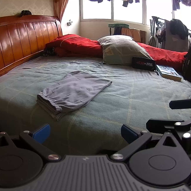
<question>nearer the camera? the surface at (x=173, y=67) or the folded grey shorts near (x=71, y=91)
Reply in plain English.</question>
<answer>Of the surface at (x=173, y=67) and the folded grey shorts near (x=71, y=91), nearest the camera position is the folded grey shorts near (x=71, y=91).</answer>
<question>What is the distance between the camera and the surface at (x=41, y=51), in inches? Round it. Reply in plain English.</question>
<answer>The distance from the camera to the surface at (x=41, y=51) is 45 in.</answer>
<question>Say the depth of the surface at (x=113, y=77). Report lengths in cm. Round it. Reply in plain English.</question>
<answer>From the lens, the surface at (x=113, y=77) is about 61 cm away.</answer>
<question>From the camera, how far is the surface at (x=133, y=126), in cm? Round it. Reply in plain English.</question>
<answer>Looking through the camera, the surface at (x=133, y=126) is about 31 cm away.</answer>
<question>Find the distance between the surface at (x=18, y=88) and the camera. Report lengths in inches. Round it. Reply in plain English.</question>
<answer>Looking through the camera, the surface at (x=18, y=88) is about 18 in away.</answer>
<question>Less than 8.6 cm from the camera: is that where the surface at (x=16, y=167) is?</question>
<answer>yes</answer>
